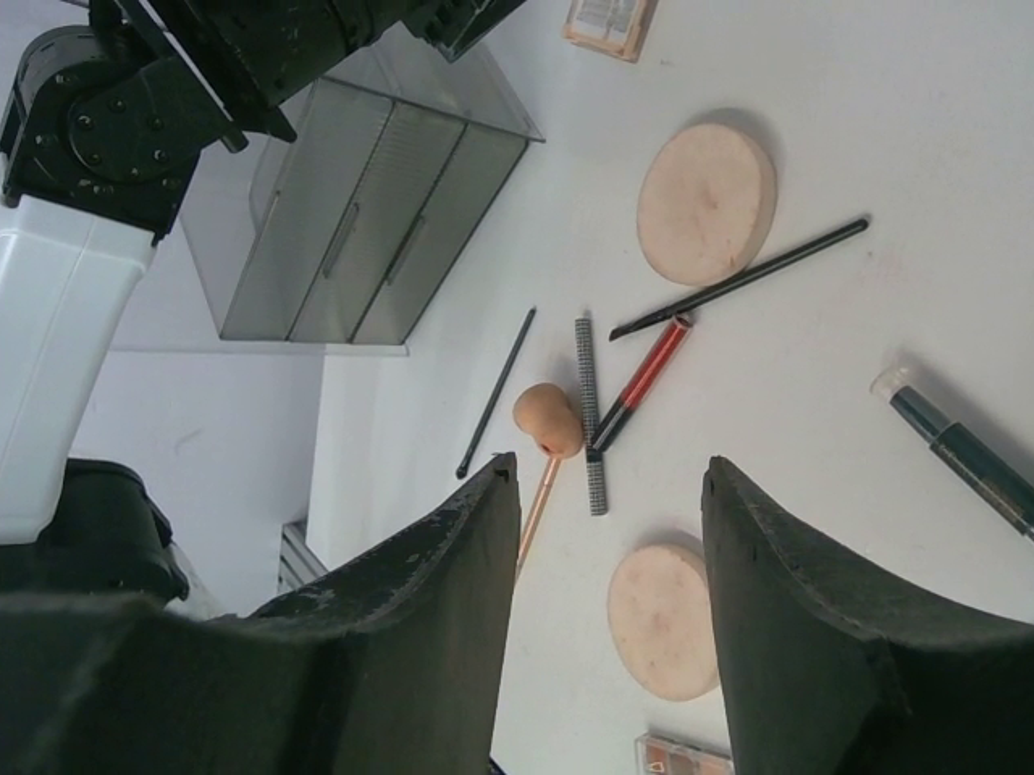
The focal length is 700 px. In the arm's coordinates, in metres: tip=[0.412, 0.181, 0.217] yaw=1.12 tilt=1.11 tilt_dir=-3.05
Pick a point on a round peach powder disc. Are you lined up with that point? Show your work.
Round peach powder disc: at (656, 590)
Where the gripper would land, going straight down: (963, 423)
Gap right in the image: about -0.169 m
Gap up in the image: about -0.105 m
Image right, in the arm's axes = (cos(yaw), sin(yaw)) = (cos(1.12), sin(1.12)) = (0.436, 0.900)
Image up, in the arm's axes = (-sin(yaw), cos(yaw)) = (-0.900, 0.436)
Move = gap right * image right + gap up * image up = -0.169 * (0.436, 0.900) + (-0.105) * (-0.900, 0.436) = (0.021, -0.198) m
New position = tip + move = (0.412, 0.181) + (0.021, -0.198) = (0.433, -0.017) m
Distance to move = sqrt(0.021^2 + (-0.198)^2) = 0.199 m
Lined up (within 0.02 m)? 0.199 >= 0.02, so no
